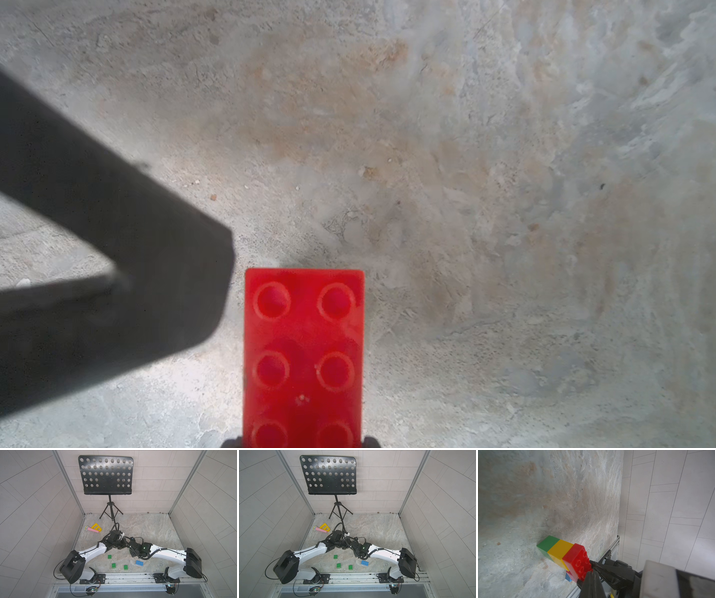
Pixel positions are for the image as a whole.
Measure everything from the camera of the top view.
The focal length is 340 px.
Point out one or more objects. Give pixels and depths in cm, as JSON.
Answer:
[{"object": "long red brick", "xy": [304, 374], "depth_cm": 8.1}]

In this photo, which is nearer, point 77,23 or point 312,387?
point 312,387

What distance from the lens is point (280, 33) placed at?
195 mm

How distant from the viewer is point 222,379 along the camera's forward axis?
17.1 cm

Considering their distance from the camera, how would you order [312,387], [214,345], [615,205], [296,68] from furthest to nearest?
[615,205]
[296,68]
[214,345]
[312,387]

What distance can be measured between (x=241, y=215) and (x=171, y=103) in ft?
0.234

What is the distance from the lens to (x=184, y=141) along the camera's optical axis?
0.181m

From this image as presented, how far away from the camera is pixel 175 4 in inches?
7.38

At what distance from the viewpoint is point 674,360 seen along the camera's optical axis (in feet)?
0.698

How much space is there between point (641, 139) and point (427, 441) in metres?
0.195

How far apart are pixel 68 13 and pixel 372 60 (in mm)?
175

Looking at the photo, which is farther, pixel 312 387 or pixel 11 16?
pixel 11 16

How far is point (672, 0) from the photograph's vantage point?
0.231 meters

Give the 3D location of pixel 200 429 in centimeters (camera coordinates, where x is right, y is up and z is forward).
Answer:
(-8.7, -10.7, 16.7)

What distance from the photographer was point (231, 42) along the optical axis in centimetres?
19.0

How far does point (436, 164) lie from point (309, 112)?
7.6 cm

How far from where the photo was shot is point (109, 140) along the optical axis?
0.174 meters

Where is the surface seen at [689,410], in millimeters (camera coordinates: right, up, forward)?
(178, -96, 211)
